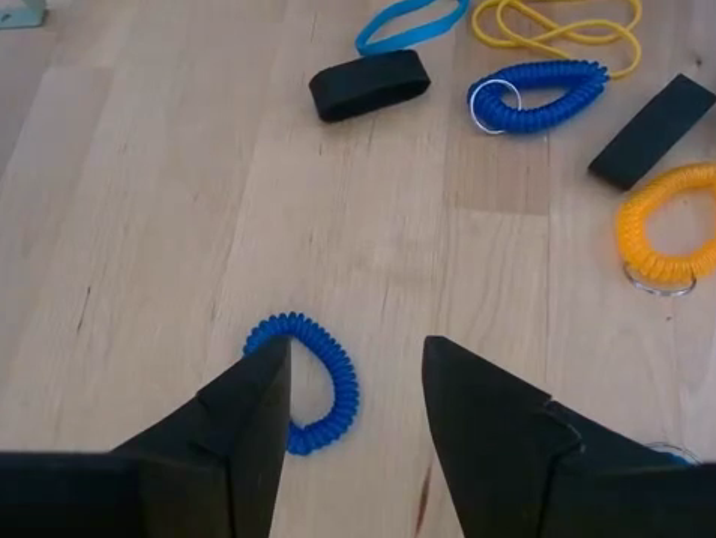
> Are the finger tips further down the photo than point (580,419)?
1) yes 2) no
2
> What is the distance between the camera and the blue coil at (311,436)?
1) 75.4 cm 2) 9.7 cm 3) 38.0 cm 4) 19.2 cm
4
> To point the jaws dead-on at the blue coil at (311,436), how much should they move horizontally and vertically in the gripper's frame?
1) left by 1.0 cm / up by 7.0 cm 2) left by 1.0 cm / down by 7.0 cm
2
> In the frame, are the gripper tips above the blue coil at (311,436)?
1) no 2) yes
2
